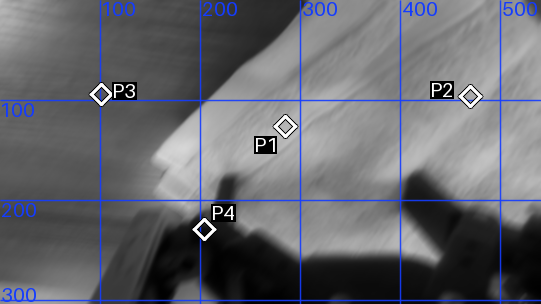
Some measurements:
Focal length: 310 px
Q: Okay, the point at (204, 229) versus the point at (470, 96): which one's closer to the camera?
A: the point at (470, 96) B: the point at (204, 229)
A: B
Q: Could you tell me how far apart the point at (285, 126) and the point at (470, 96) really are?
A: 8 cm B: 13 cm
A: A
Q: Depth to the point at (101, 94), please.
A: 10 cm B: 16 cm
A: B
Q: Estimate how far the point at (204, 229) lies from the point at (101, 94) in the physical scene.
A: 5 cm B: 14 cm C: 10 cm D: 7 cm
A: C
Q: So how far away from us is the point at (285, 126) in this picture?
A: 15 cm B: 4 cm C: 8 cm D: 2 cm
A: A
